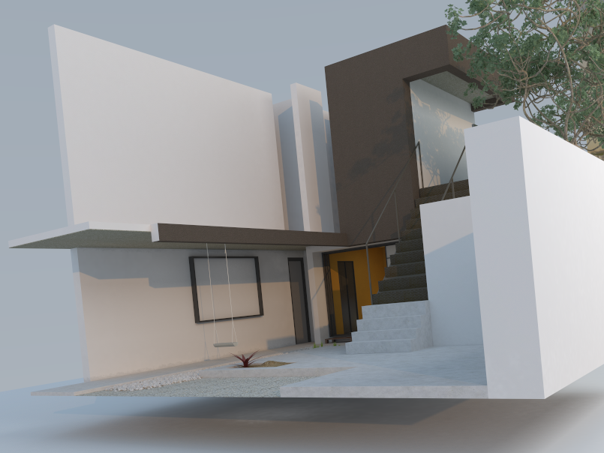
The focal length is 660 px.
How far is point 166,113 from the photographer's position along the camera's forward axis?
42.6 feet

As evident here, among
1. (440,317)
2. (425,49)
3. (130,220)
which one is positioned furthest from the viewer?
(425,49)

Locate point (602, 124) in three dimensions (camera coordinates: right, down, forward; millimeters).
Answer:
(5095, -1720, 11440)

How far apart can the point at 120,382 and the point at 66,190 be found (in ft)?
10.9

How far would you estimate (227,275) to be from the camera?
535 inches

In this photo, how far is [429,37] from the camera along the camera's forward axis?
42.5 ft

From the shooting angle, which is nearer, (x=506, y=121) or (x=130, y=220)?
(x=506, y=121)

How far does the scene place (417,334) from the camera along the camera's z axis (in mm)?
9886

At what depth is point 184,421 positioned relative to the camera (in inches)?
388

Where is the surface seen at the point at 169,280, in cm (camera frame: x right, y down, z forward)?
(-246, 101, 1235)

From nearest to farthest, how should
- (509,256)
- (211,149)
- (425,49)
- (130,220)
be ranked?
(509,256) → (130,220) → (425,49) → (211,149)

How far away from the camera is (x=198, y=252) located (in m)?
13.1

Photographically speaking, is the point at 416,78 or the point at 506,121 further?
the point at 416,78

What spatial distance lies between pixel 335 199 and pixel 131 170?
257 inches

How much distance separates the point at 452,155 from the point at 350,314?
431cm

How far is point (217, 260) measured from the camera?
13.4 metres

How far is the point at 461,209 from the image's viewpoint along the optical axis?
33.2 ft

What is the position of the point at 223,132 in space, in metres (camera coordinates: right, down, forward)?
(-1.64, -1.94, 14.21)

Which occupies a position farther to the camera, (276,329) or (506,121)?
(276,329)

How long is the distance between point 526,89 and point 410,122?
2784 millimetres

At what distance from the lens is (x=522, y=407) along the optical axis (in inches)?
329

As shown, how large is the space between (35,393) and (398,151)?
7.88m

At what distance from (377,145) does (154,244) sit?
4884 mm
